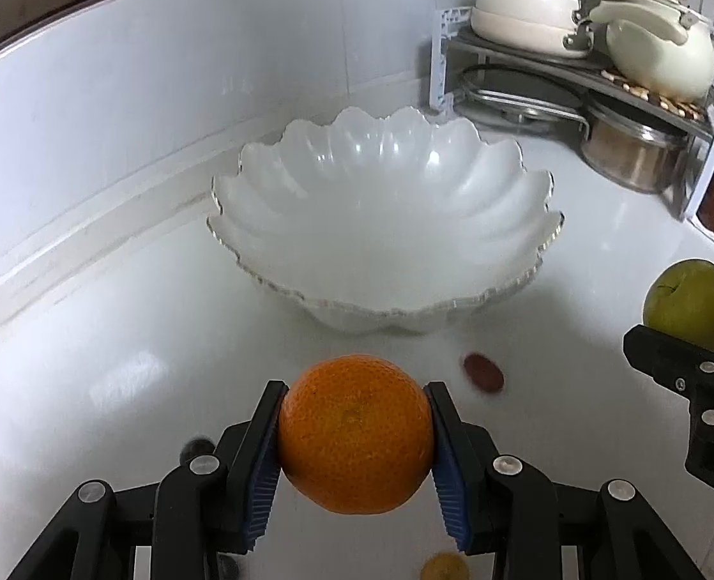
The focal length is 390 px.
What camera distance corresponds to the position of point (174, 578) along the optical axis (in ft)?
0.14

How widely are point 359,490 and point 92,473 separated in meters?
0.23

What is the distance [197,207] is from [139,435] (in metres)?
0.26

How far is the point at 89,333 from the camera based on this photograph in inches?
11.42

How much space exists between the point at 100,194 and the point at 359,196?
274 millimetres

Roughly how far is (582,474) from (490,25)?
0.50 meters

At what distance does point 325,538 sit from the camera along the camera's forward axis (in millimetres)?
186

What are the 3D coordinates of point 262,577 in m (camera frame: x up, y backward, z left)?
(-0.158, -0.169, 0.052)

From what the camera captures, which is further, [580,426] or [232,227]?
[232,227]

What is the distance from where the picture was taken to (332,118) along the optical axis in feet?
1.59

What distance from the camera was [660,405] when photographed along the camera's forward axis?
8.61 inches

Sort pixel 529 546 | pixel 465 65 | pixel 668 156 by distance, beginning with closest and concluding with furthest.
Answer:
pixel 529 546 < pixel 668 156 < pixel 465 65

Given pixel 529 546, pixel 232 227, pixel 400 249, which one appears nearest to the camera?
pixel 529 546

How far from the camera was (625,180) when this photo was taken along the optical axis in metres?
0.41

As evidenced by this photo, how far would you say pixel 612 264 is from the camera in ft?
1.05

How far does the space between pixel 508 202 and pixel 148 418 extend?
0.34 metres

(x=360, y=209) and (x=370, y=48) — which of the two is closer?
(x=360, y=209)

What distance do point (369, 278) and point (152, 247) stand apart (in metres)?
0.23

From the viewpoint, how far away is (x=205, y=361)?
0.887 feet

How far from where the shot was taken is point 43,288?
32.3cm

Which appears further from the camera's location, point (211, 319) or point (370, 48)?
point (370, 48)

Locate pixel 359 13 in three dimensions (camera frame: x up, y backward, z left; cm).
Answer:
(36.0, -42.1, -0.4)

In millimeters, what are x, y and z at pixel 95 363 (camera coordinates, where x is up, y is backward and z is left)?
(-61, -268, 216)
